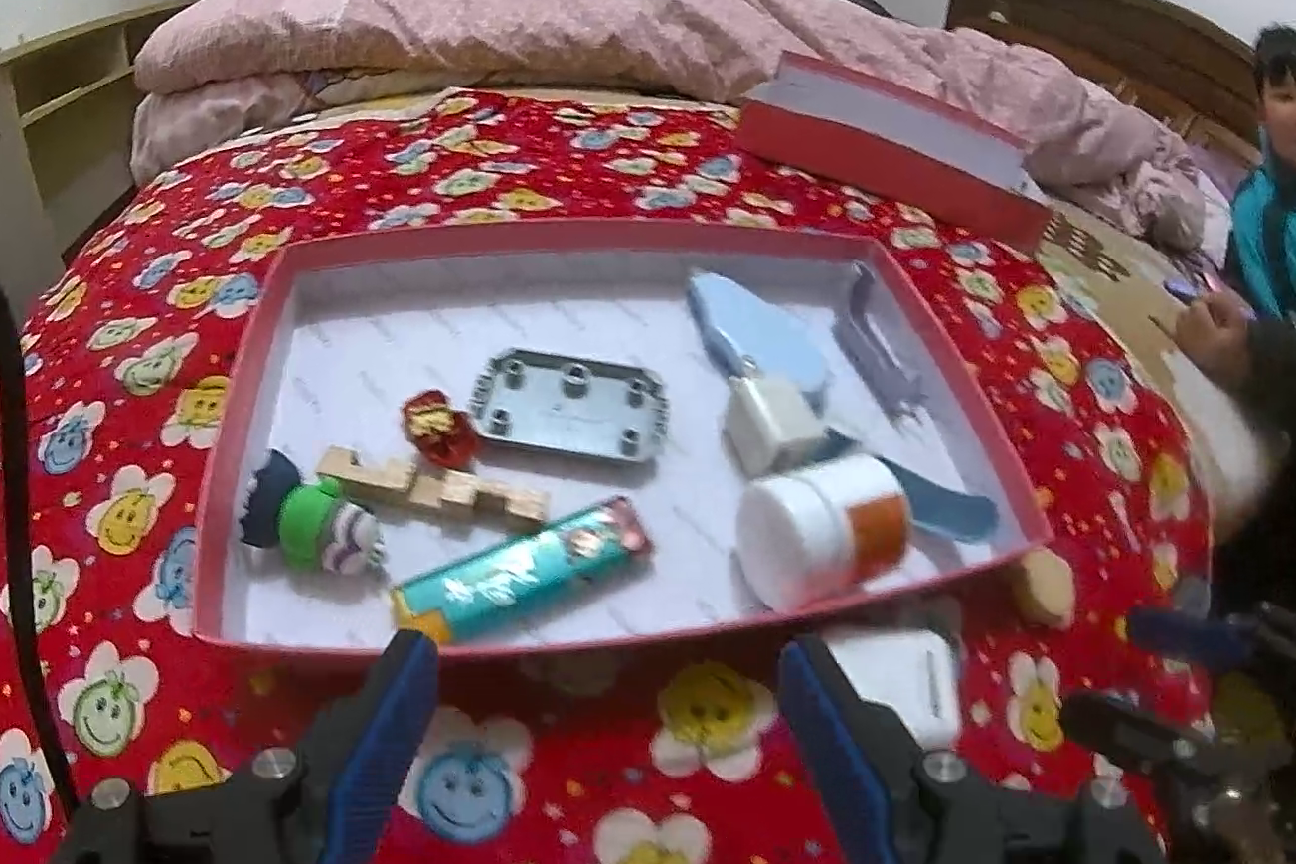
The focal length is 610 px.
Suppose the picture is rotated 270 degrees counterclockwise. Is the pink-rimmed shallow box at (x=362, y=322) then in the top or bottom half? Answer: Top
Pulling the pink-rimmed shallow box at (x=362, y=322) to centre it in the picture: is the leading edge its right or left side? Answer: Right
